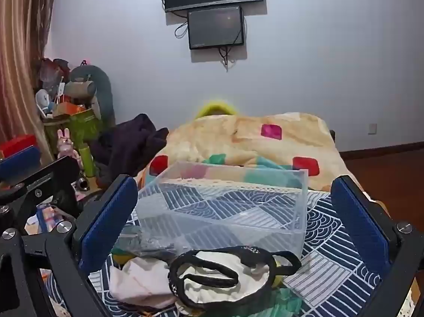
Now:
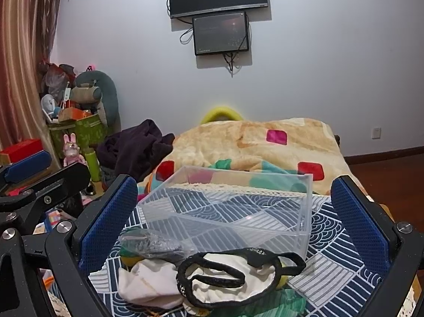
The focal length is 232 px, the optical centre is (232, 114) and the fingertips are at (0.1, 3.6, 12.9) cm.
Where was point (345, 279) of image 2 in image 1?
[342, 277]
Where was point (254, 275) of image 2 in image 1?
[248, 274]
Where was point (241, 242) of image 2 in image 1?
[235, 240]
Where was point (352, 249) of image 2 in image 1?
[349, 247]
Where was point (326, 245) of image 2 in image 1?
[322, 242]
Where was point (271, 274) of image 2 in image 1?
[266, 273]
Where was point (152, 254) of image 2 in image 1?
[144, 252]
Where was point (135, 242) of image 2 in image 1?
[127, 239]
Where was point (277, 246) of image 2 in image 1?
[272, 244]
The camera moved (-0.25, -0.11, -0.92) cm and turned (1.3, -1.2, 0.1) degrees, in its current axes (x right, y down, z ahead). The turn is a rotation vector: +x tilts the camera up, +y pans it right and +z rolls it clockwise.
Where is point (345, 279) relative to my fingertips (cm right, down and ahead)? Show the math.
In image 1: (342, 277)
Lens distortion: too large to triangulate
Depth ≈ 21.5 cm
Right of the camera ≈ 14.6 cm
Down from the camera ≈ 21.2 cm
Offset = (right, down, depth) - fingertips = (14.6, 21.2, 21.5) - (0.1, 3.6, 12.9) = (14.5, 17.6, 8.6) cm
Between the fingers? no
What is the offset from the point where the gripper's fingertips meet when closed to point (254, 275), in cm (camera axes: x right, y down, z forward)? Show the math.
In image 1: (248, 274)
Lens distortion: too large to triangulate
Depth ≈ 20.9 cm
Right of the camera ≈ 2.4 cm
Down from the camera ≈ 17.6 cm
Offset = (right, down, depth) - fingertips = (2.4, 17.6, 20.9) - (0.1, 3.6, 12.9) = (2.3, 14.0, 8.0) cm
Between the fingers? no
